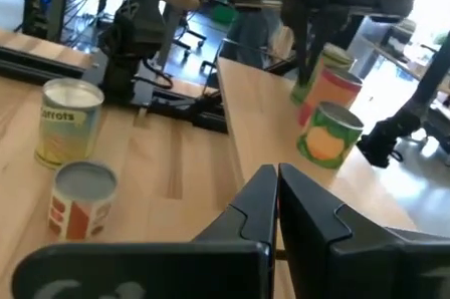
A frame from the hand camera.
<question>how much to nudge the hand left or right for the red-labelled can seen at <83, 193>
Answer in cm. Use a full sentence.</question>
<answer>The left/right gap between the gripper fingers and the red-labelled can seen at <83, 193> measures 17.7 cm left.</answer>
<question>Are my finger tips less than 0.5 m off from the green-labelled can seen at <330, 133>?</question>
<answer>yes</answer>
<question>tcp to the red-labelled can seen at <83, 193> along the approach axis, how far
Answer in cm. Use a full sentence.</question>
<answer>The gripper's remaining advance to be level with the red-labelled can seen at <83, 193> is 19.0 cm.</answer>
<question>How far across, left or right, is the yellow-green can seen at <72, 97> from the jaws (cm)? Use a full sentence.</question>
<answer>The lateral move that lines the hand up with the yellow-green can seen at <72, 97> is 22.0 cm left.</answer>
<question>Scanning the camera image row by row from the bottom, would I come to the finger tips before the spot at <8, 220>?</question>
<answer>No.</answer>
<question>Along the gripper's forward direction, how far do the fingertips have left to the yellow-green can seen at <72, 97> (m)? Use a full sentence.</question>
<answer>Along the gripper's pointing direction, the yellow-green can seen at <72, 97> lies ahead of the fingertips by 0.278 m.</answer>
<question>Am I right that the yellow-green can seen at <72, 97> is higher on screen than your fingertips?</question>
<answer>Yes.</answer>
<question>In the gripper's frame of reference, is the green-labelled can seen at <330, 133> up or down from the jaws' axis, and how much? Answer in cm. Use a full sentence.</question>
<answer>The gripper's vertical error to the green-labelled can seen at <330, 133>, expressed in its own frame, is 8.1 cm down.</answer>
